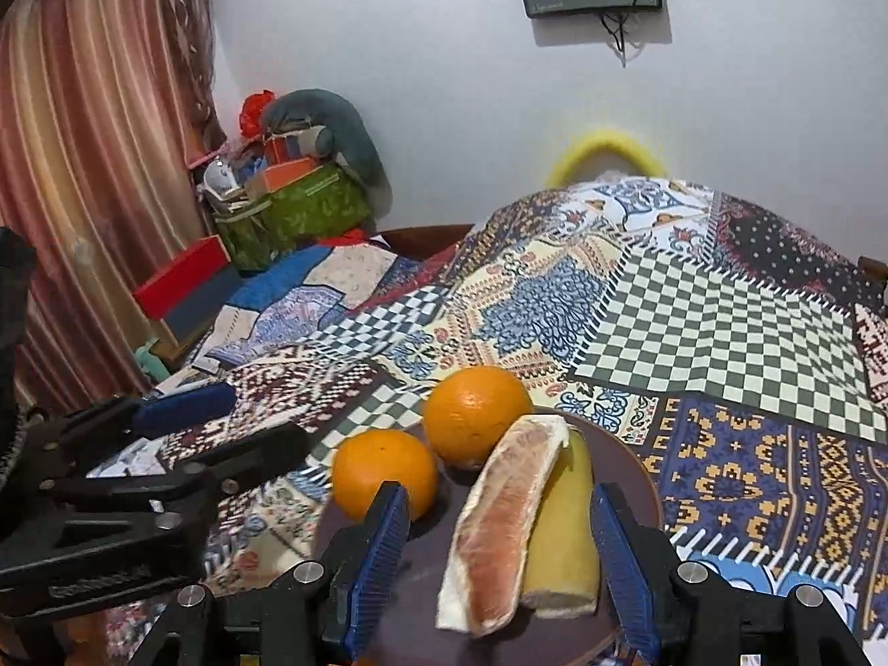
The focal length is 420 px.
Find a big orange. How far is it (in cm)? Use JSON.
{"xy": [473, 405], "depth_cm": 22.9}
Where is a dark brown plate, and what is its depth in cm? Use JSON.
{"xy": [533, 651], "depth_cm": 15.7}
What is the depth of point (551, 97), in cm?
106.1
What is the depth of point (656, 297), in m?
0.373
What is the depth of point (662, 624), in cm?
6.3
